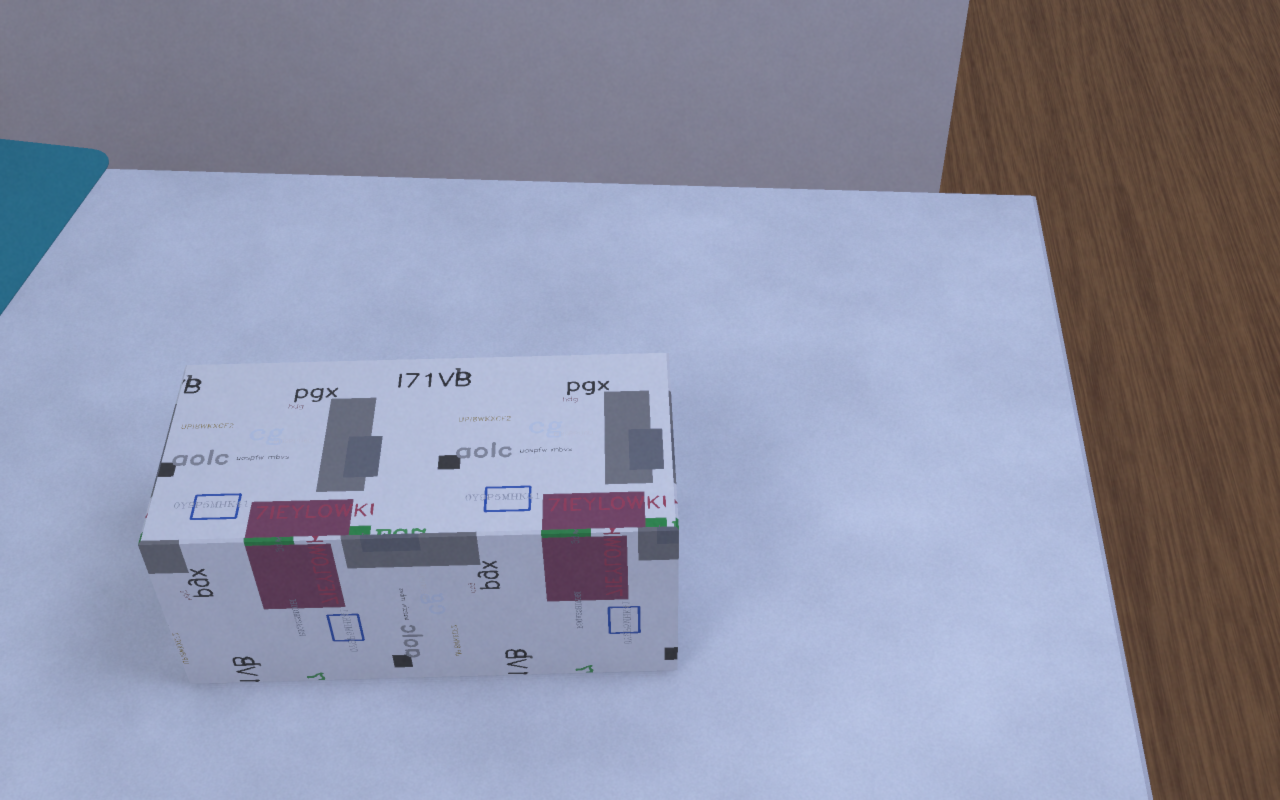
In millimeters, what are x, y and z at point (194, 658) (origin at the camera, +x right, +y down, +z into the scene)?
(-129, 75, 444)

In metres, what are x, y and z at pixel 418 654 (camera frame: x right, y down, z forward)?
(-0.064, 0.074, 0.445)

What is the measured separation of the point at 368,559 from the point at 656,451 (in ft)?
0.276

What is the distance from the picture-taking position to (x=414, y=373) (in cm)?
45.2

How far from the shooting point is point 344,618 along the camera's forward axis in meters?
0.432

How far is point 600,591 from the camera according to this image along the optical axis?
0.426 meters

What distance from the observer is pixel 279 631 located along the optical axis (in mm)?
436

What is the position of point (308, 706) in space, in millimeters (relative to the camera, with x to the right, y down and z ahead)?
(-96, 89, 447)

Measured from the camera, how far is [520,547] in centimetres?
41.2

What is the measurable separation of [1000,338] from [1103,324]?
1282 millimetres

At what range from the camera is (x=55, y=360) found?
0.553 meters

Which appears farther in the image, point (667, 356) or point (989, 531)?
point (989, 531)

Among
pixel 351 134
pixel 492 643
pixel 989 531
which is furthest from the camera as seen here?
pixel 351 134

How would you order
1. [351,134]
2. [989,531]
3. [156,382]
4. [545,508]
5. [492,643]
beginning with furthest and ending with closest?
1. [351,134]
2. [156,382]
3. [989,531]
4. [492,643]
5. [545,508]

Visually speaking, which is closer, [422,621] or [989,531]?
[422,621]

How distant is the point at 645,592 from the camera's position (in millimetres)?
427

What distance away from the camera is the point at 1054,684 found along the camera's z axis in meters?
0.450

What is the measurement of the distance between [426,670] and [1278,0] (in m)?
2.182

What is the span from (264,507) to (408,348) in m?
0.149

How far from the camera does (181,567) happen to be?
1.359 ft

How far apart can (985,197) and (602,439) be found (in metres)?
0.253

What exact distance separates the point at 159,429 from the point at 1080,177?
164.2 cm

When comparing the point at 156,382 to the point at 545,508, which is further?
the point at 156,382
